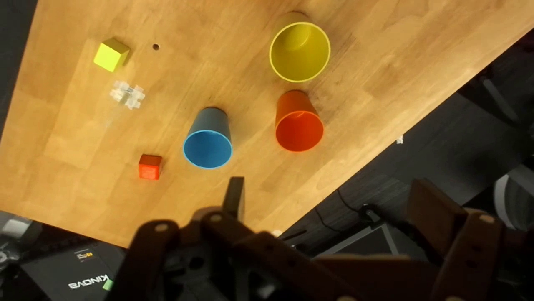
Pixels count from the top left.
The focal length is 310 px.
Can you work out the 3D position of the orange-red cup relative to the camera? Please use x right, y down, z forward and give the numbers in cm. (5.1, -3.6, 51.1)
